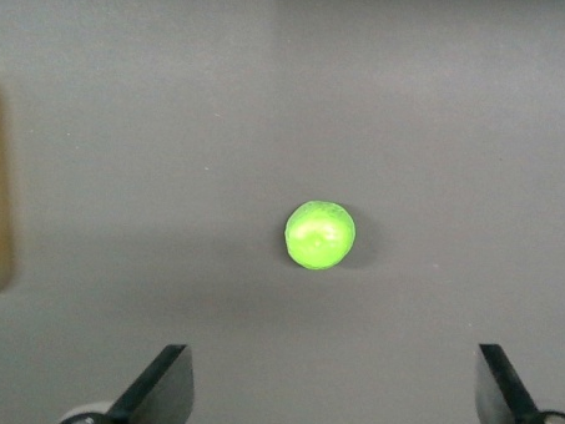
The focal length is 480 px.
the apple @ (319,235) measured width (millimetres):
75
